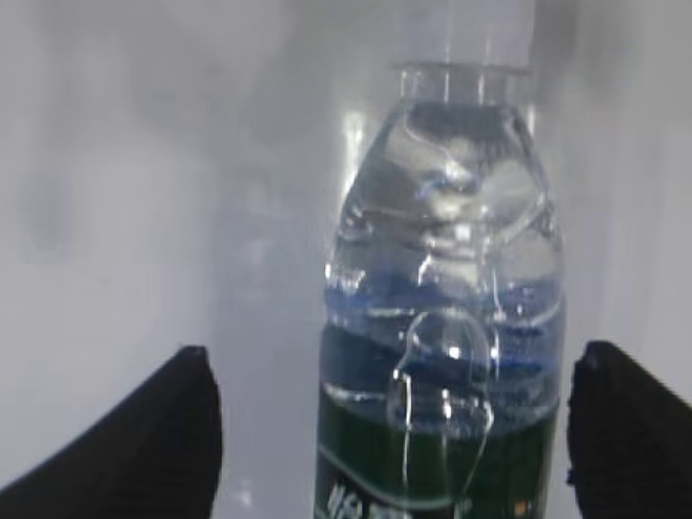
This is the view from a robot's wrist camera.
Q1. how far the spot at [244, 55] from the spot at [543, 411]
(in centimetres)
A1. Roughly 12.2 cm in a straight line.

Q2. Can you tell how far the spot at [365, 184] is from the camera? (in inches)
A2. The depth is 6.9 in.

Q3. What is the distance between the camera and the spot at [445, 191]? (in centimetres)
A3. 16.1 cm.

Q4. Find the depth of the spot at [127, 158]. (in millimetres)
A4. Estimated at 213 mm.

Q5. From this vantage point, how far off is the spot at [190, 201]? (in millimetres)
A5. 214 mm or so.

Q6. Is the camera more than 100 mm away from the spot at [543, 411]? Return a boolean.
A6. True

